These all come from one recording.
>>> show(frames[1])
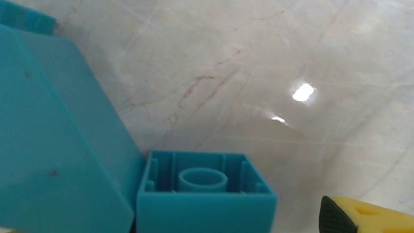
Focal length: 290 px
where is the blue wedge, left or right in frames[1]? left
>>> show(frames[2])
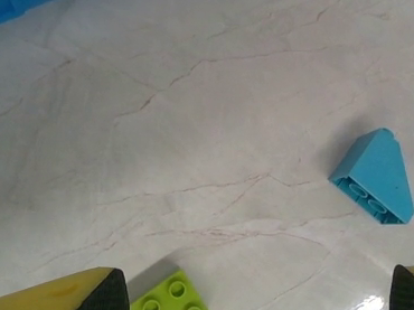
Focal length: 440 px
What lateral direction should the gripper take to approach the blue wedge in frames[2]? right
